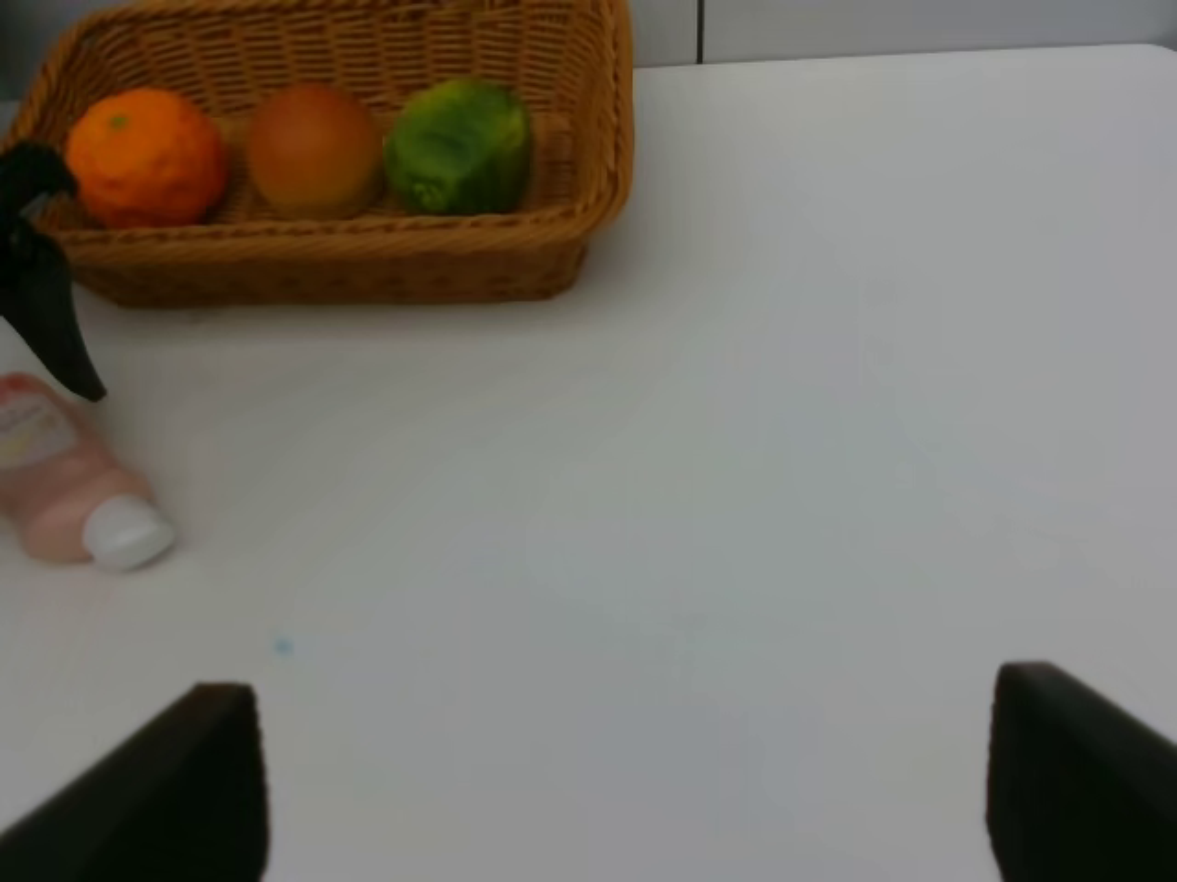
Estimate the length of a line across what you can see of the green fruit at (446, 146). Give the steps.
Real size ≈ 6.7 cm
Edges: (383, 146), (530, 146)
Size in the image = 530 - 383 = 147 px
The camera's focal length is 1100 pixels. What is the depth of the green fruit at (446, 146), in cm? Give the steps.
Distance = focal length × real size / size in the image = 1100 × 6.7 / 147 = 50.1 cm
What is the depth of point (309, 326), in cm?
52.1
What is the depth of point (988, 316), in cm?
49.1
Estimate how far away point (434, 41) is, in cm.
57.5
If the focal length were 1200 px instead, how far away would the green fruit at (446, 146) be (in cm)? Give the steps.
Distance = focal length × real size / size in the image = 1200 × 6.7 / 147 = 54.7 cm
